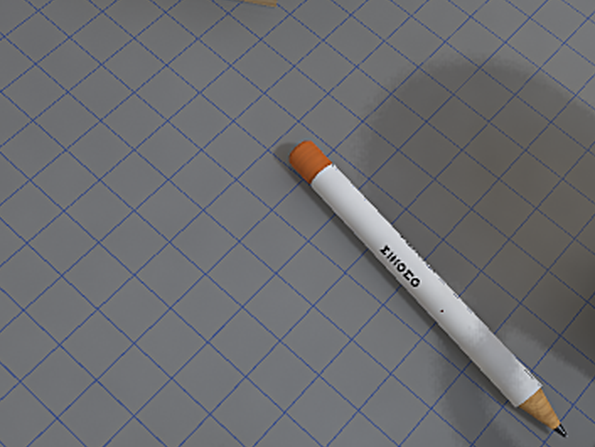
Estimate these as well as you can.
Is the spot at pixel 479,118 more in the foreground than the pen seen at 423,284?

No

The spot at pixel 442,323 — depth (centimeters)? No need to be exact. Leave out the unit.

23

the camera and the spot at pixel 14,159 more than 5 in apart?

Yes

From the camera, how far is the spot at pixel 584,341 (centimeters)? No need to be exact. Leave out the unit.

23

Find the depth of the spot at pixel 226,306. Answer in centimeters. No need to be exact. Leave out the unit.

22

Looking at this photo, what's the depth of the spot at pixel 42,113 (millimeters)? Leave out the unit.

241

